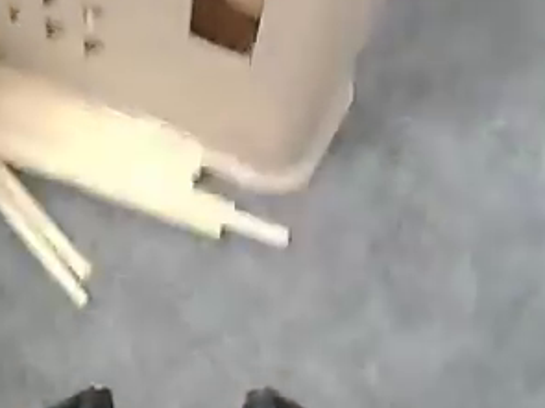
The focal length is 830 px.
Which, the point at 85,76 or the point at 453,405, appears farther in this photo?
the point at 85,76

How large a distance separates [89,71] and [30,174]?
4.4cm

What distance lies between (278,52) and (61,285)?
4.03 inches

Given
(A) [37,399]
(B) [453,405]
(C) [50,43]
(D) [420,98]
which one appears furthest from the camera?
(D) [420,98]

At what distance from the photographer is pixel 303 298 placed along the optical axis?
0.932ft

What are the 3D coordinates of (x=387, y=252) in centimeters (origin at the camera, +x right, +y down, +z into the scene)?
(4.0, 1.7, 30.1)

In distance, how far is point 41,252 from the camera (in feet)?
0.90

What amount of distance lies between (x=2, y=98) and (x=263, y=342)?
131 mm

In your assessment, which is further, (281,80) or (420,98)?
(420,98)

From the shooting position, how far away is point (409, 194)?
31.7cm

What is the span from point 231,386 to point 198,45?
11.0 cm

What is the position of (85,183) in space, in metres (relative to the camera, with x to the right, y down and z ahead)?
(-0.066, -0.007, 0.289)

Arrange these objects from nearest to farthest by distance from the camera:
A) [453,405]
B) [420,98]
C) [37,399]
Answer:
[37,399] < [453,405] < [420,98]

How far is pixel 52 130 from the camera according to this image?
0.30 m

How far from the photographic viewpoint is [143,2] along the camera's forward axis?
10.42 inches

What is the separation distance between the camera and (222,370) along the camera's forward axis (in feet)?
0.86

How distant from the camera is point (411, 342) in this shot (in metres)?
0.28

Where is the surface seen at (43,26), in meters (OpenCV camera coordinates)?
(-0.081, -0.063, 0.294)

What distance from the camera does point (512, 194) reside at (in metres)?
0.33

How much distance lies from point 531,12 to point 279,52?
0.18 meters

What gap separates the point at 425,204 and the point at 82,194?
126mm

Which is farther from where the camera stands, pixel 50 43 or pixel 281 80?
pixel 50 43

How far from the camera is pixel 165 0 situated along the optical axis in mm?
260
